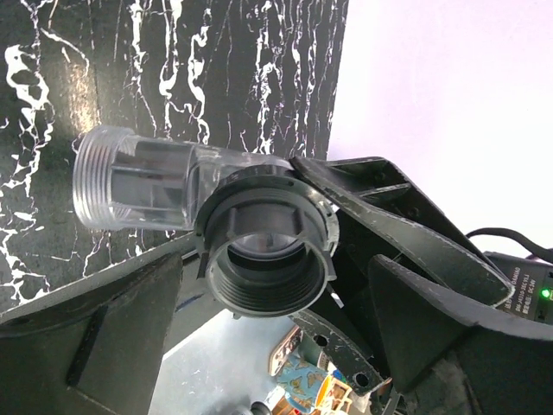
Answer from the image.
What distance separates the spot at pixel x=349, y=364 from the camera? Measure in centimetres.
19.8
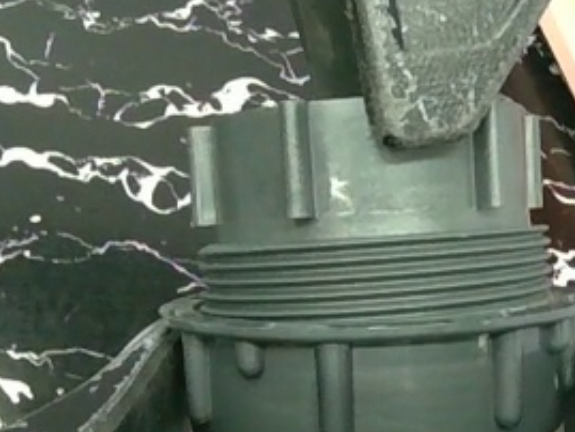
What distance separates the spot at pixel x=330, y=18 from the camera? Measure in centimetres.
16.4
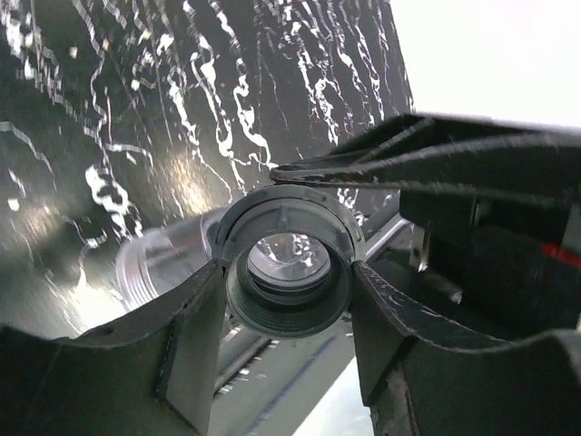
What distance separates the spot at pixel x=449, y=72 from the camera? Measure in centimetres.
64.4
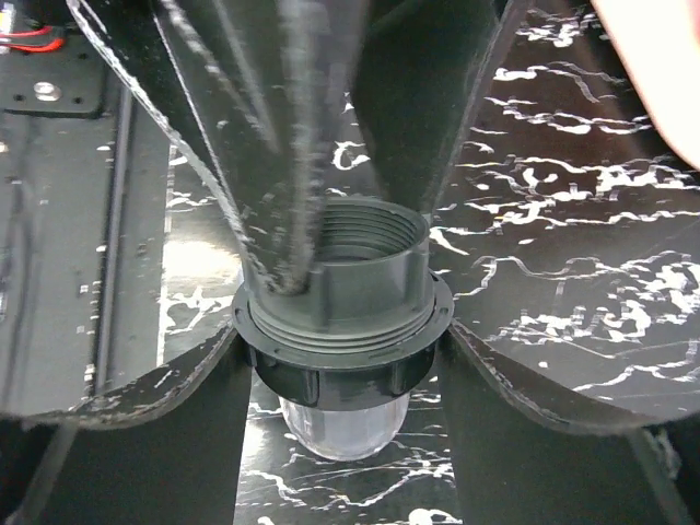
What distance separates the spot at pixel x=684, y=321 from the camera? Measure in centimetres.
36.8
